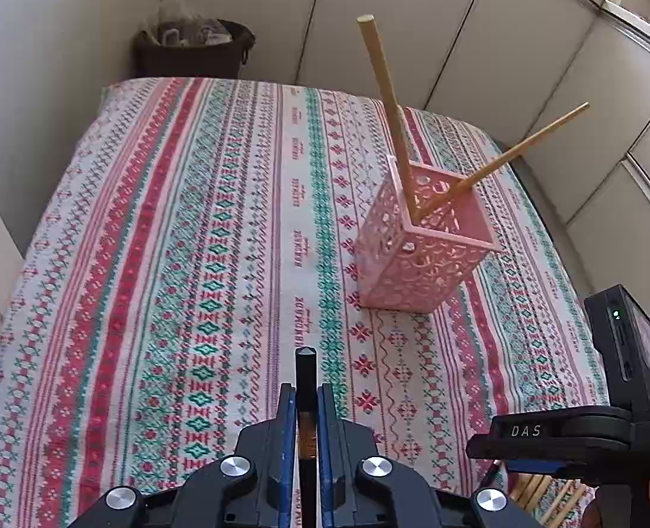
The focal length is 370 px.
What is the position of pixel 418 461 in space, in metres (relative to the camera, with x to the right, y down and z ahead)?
(0.068, 0.138, 0.227)

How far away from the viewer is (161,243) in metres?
0.28

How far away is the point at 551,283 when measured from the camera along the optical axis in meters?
0.39

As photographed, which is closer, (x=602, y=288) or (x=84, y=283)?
(x=84, y=283)

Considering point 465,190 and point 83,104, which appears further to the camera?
point 83,104

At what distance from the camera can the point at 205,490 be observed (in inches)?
2.49

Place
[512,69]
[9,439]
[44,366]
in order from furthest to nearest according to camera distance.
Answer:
[512,69], [44,366], [9,439]

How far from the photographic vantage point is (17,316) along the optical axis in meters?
0.20

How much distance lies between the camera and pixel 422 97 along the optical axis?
40.38 inches

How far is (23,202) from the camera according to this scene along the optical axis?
0.36m

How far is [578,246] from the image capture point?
34.76 inches

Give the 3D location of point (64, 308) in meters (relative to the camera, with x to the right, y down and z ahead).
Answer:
(-0.196, 0.028, 0.225)

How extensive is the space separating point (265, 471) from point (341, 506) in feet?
0.07

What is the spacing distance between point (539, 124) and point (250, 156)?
3.673ft

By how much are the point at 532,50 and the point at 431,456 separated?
1154 mm

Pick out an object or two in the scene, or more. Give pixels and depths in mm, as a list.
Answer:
- dark waste bin (193, 53): 623 mm
- black chopstick (306, 375): 110 mm
- tablecloth (190, 274): 274 mm
- pink perforated basket (419, 250): 236 mm

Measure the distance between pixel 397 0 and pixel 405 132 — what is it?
58.7 centimetres

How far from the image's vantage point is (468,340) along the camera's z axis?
304mm
